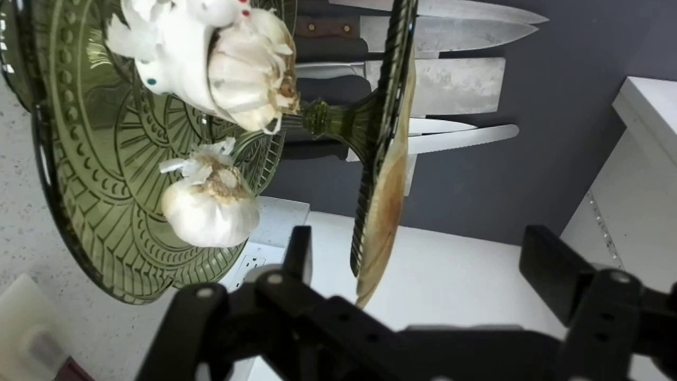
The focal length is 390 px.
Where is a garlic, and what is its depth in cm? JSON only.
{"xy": [210, 210], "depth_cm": 21.0}
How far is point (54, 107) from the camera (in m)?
0.137
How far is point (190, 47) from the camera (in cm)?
16.3
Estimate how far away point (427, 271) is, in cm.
63.6
